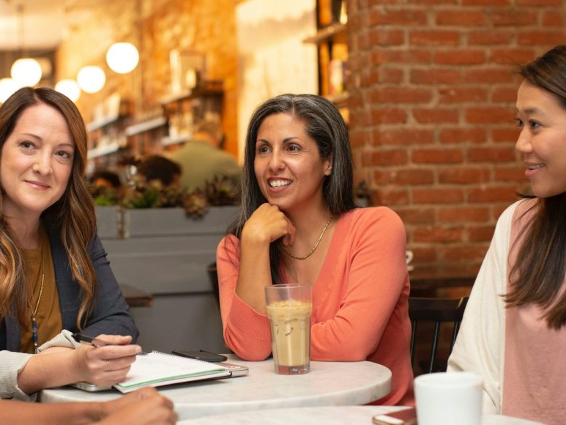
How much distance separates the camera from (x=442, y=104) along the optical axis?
158 inches

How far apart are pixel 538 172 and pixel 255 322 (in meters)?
0.68

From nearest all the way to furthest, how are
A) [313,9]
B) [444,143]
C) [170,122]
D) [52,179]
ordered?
[52,179] → [444,143] → [313,9] → [170,122]

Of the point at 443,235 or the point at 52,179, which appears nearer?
the point at 52,179

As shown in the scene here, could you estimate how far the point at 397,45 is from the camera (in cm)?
393

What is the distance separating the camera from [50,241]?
2137mm

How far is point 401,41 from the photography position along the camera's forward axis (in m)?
3.94

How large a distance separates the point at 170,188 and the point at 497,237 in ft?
7.45

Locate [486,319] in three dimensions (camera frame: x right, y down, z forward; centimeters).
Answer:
(42, 22, 182)

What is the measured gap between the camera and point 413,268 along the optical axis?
12.0 ft

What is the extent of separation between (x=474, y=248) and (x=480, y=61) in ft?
2.84

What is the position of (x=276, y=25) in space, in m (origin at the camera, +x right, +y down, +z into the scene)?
(-0.05, -1.32, 6.11)

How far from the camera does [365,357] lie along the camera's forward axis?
190 cm

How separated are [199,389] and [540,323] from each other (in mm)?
673

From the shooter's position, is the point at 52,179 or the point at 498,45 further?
the point at 498,45

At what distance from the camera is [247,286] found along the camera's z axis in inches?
79.9

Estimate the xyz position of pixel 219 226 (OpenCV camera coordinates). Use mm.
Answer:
(-291, 62, 3933)

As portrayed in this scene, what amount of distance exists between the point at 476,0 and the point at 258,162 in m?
2.16

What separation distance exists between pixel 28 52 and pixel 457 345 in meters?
13.6

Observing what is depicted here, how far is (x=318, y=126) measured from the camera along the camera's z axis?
2269 mm

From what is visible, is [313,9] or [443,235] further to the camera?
[313,9]

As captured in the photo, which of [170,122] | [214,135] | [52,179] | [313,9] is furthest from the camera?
[170,122]

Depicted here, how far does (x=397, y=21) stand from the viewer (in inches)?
155
